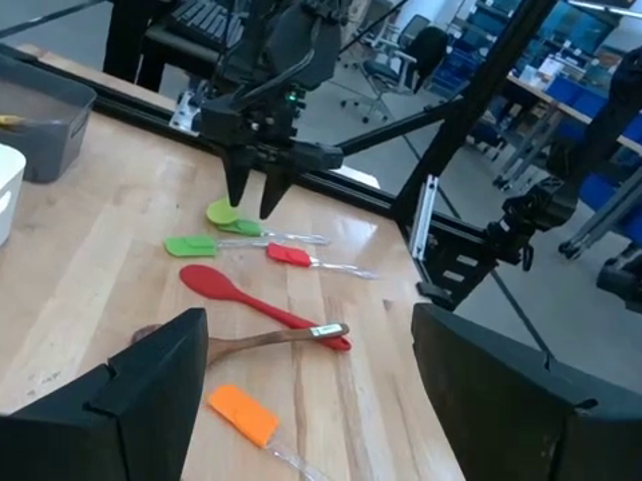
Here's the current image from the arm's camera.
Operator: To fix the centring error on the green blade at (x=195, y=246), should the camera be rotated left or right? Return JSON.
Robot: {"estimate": "left"}
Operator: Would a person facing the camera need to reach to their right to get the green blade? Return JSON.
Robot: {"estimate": "yes"}
